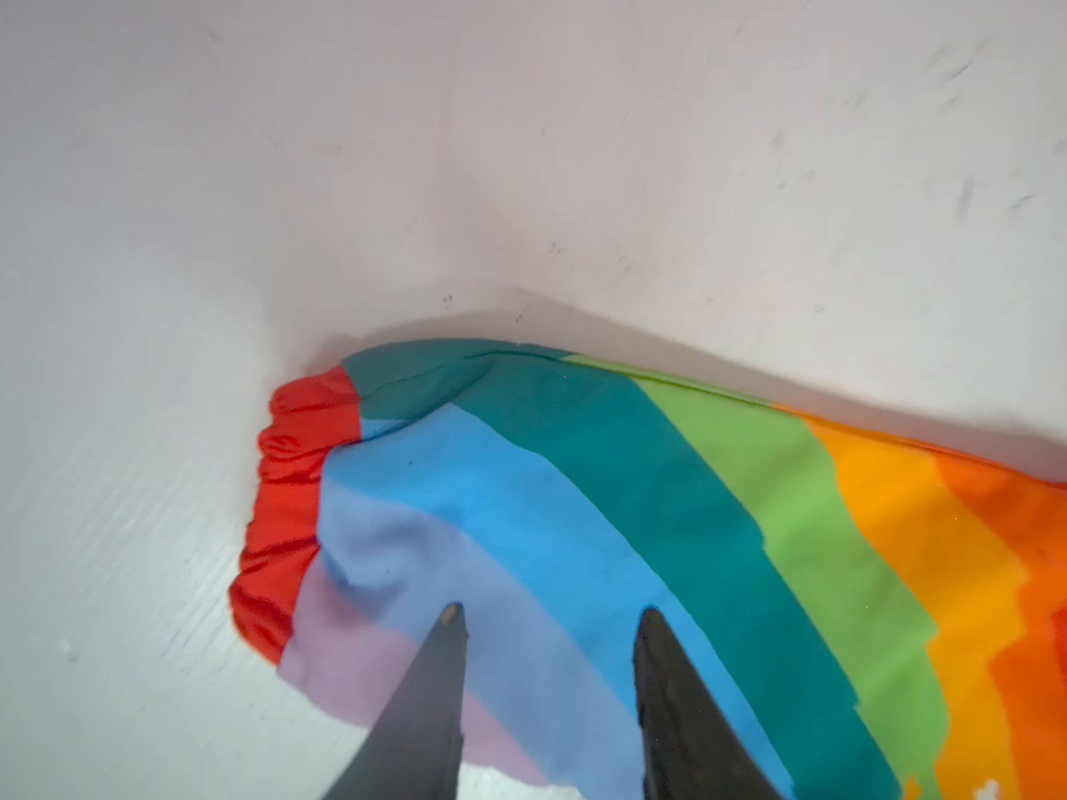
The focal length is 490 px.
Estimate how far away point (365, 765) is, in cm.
6.1
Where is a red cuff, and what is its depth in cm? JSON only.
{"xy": [282, 533], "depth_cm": 14.3}
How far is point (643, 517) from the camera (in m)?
0.160
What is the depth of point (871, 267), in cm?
18.6
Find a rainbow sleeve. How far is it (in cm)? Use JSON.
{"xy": [525, 504], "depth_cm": 14.9}
